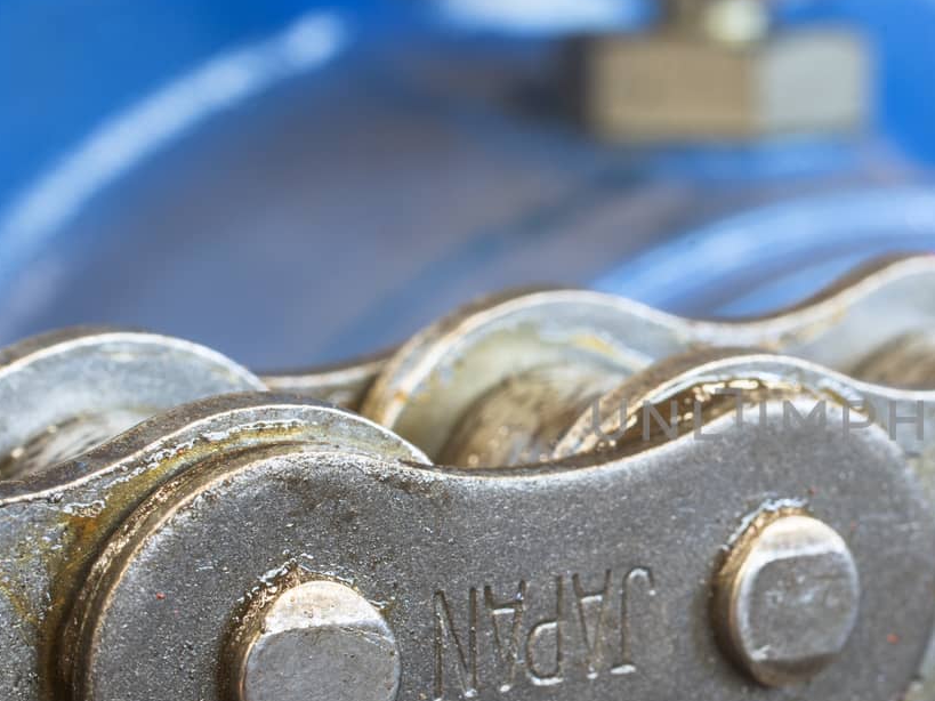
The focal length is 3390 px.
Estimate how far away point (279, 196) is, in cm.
24.5
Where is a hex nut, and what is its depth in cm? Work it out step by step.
Pixel: (723, 87)
Opposite edges: (581, 90), (869, 82)
Span in pixels = √((869 - 581)² + (90 - 82)²) = 288 px
Real span ≈ 2.1 cm
Depth = focal length · real span / span in pixels = 3390 · 2.1 / 288 = 24.7 cm
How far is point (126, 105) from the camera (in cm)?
25.2
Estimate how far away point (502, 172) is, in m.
0.24
